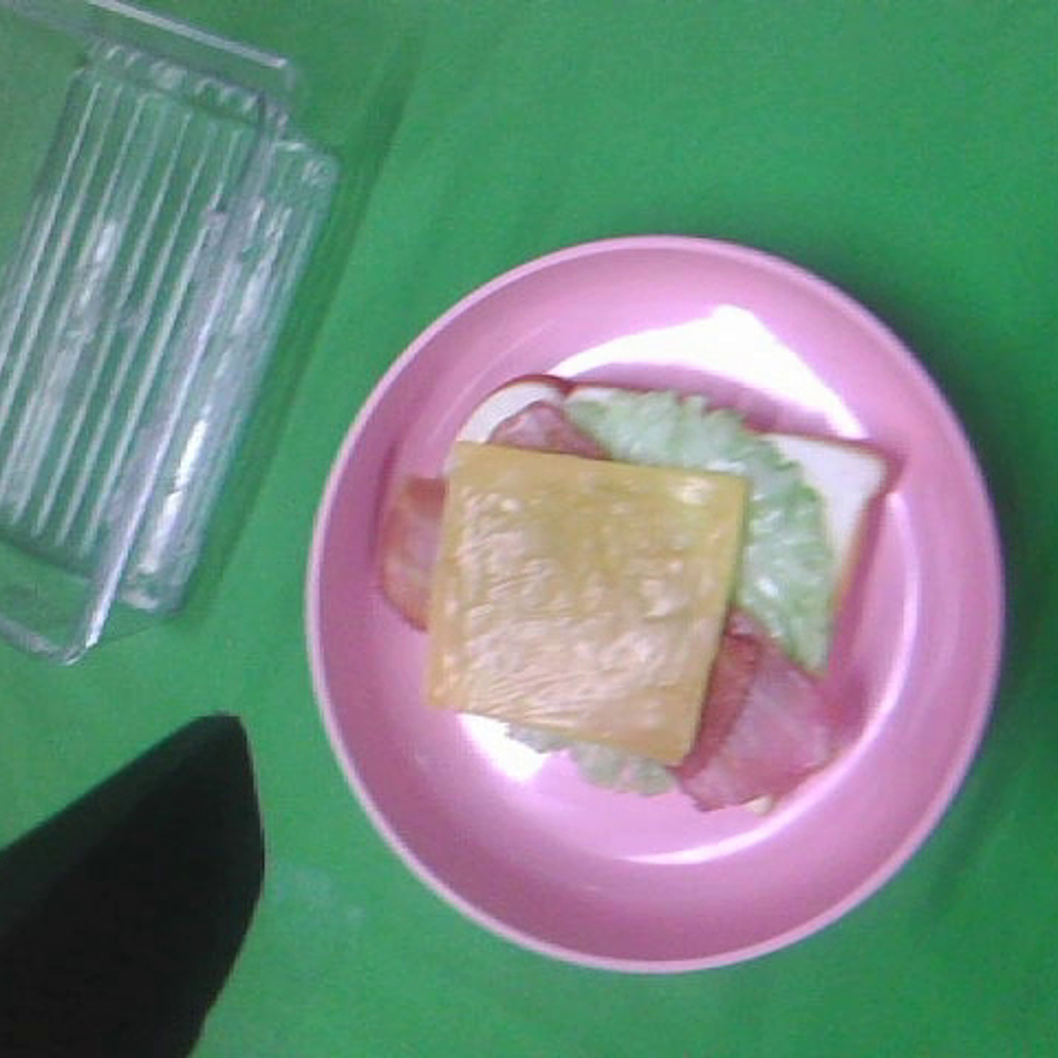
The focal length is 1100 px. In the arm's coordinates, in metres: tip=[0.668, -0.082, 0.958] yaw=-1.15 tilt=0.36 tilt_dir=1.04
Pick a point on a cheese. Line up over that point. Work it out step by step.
Cheese: pixel (587, 571)
Spot straight below the gripper: (778, 554)
Error right in the image ~ -0.054 m
Error up in the image ~ -0.005 m
Image right, in the arm's axes = (cos(yaw), sin(yaw)) = (cos(-1.15), sin(-1.15)) = (0.408, -0.913)
Image up, in the arm's axes = (-sin(yaw), cos(yaw)) = (0.913, 0.408)
Move = error right * image right + error up * image up = -0.054 * (0.408, -0.913) + (-0.005) * (0.913, 0.408) = (-0.027, 0.047) m
Target = tip + move = (0.668, -0.082) + (-0.027, 0.047) = (0.641, -0.035) m
Distance to move = sqrt((-0.027)**2 + 0.047**2) = 0.054 m
Lined up before moving (within 0.02 m)? 0.054 >= 0.02, so no
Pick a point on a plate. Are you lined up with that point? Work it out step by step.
Plate: pixel (591, 876)
Spot straight below the gripper: (778, 554)
Error right in the image ~ -0.056 m
Error up in the image ~ -0.101 m
Image right, in the arm's axes = (cos(yaw), sin(yaw)) = (cos(-1.15), sin(-1.15)) = (0.408, -0.913)
Image up, in the arm's axes = (-sin(yaw), cos(yaw)) = (0.913, 0.408)
Move = error right * image right + error up * image up = -0.056 * (0.408, -0.913) + (-0.101) * (0.913, 0.408) = (-0.115, 0.010) m
Target = tip + move = (0.668, -0.082) + (-0.115, 0.010) = (0.553, -0.072) m
Distance to move = sqrt((-0.115)**2 + 0.010**2) = 0.115 m
Lined up (within 0.02 m)? 0.115 >= 0.02, so no
